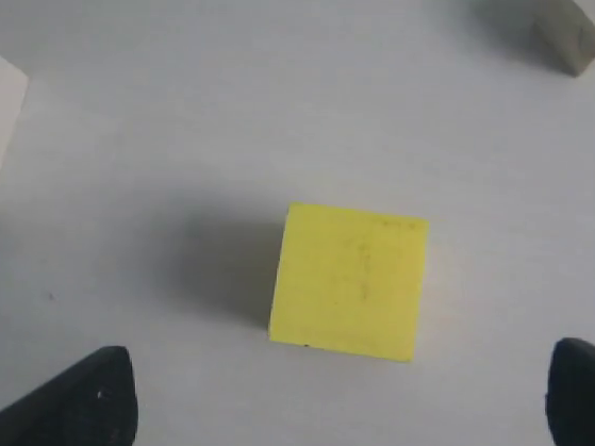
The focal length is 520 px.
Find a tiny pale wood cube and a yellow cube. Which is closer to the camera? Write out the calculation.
Tiny pale wood cube: pixel (587, 31), depth ≈ 26.1 cm
Yellow cube: pixel (352, 265), depth ≈ 22.2 cm
Compare the depths: 22.2 < 26.1
Closer to the camera: yellow cube
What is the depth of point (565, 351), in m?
0.112
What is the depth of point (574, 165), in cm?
28.5
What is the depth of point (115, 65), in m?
0.318
